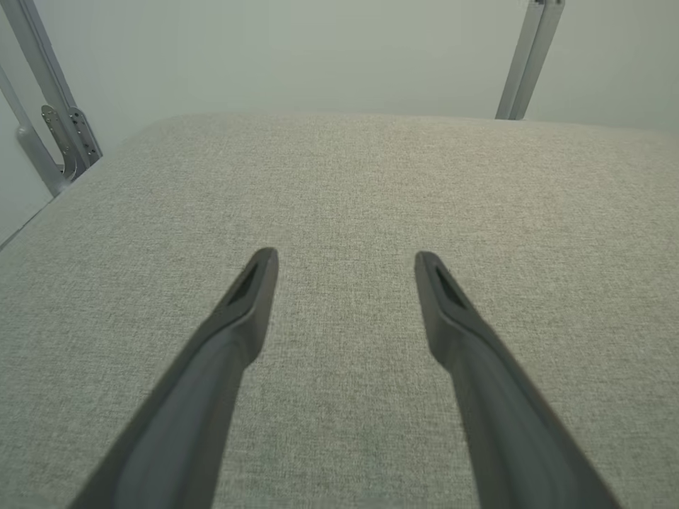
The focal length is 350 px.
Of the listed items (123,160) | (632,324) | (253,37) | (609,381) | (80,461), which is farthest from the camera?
(253,37)

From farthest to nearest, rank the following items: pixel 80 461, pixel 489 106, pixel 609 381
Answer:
pixel 489 106, pixel 609 381, pixel 80 461

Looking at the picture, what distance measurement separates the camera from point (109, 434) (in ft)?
0.539

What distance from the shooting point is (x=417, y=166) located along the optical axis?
31.8 cm

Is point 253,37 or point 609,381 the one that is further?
point 253,37

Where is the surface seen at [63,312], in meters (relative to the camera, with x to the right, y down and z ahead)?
(-0.174, 0.036, 0.211)

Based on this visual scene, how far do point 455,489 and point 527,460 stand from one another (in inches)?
4.89

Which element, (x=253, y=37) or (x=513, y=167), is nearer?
(x=513, y=167)

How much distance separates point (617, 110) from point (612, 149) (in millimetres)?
497

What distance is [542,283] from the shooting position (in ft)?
0.726

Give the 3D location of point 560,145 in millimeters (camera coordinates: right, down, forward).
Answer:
(234, -116, 360)

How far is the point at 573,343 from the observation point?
19.4 centimetres

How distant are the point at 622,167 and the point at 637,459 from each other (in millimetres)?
281

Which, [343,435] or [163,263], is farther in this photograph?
[163,263]

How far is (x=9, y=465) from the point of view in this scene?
0.501 ft

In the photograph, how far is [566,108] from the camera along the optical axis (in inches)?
28.11

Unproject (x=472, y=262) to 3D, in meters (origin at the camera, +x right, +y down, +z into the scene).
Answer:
(0.089, 0.005, 0.234)

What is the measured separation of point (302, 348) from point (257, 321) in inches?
4.63

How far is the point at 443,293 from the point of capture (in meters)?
0.086

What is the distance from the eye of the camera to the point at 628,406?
174 millimetres

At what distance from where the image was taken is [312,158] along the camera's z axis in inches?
13.04

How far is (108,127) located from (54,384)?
80.0cm

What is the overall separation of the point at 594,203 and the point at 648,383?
0.156 metres
